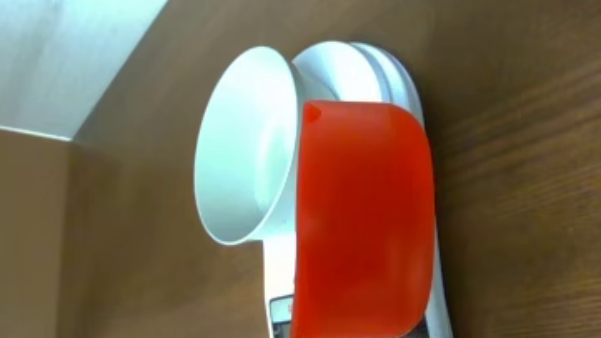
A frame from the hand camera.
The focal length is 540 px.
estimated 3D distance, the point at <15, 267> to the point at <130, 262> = 0.402 metres
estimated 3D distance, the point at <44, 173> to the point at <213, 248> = 0.684 metres
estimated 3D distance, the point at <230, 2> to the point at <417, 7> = 0.286 metres
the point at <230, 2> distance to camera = 0.582 metres
